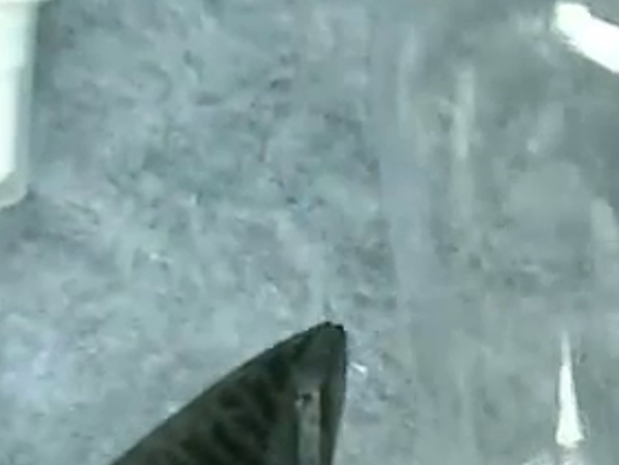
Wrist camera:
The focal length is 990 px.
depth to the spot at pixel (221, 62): 126 mm
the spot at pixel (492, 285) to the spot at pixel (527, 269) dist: 5 mm
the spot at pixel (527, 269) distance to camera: 130 mm
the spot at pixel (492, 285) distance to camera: 131 mm
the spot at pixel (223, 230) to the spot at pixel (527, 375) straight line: 46 mm
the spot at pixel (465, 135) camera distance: 126 mm
